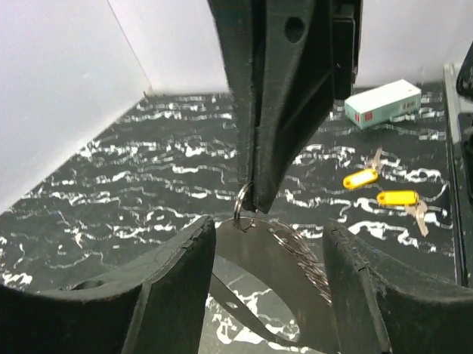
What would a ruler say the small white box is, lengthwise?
12.5 cm
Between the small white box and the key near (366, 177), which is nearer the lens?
the key
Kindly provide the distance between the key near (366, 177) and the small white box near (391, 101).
16.5 cm
